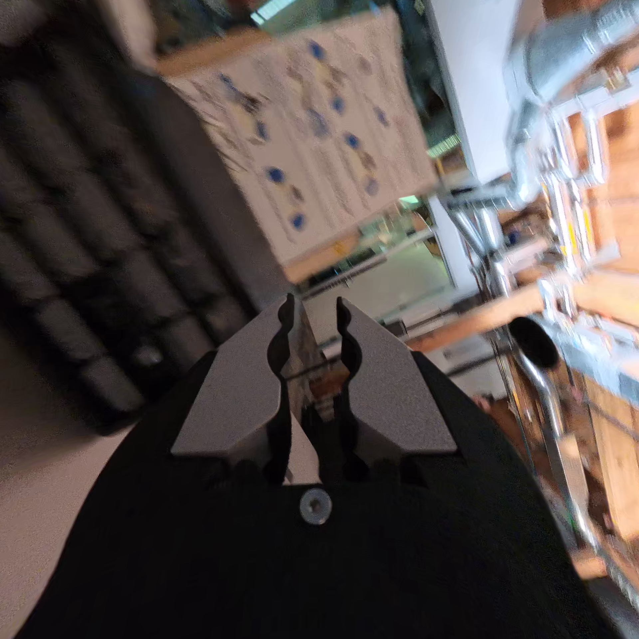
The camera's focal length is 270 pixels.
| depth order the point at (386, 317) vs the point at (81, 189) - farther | the point at (386, 317) |
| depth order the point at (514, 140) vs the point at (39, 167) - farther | the point at (514, 140) |
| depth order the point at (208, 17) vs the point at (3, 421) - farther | the point at (208, 17) |
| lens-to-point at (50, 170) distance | 19.7 centimetres |
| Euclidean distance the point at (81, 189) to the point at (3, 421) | 18.9 centimetres |
